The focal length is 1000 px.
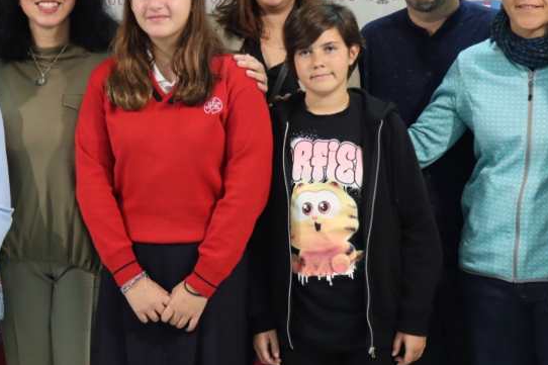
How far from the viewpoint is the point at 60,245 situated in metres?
2.35

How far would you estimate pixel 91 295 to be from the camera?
239 cm

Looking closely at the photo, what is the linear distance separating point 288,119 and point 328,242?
0.94ft

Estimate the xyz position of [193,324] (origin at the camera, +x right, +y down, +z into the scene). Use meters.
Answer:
(-0.18, 0.31, 2.20)

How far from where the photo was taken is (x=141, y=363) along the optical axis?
2.24 m

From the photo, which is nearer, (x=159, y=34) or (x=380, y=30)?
(x=159, y=34)

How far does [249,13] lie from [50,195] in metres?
0.67

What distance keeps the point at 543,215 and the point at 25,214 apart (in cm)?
118

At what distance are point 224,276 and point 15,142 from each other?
2.04 feet

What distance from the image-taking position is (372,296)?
7.24 ft

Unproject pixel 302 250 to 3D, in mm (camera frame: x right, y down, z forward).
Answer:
(61, 147, 2216)

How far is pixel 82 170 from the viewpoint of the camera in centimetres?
222

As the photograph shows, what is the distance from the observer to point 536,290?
2.29 meters

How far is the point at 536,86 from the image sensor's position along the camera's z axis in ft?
7.53

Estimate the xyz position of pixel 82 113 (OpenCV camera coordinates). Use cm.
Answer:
(-43, -16, 224)

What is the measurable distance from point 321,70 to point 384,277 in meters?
0.46

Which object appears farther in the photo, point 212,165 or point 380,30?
point 380,30

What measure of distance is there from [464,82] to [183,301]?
2.69 feet

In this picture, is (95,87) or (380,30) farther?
(380,30)

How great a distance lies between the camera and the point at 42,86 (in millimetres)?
2382

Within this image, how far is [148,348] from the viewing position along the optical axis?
7.31 feet
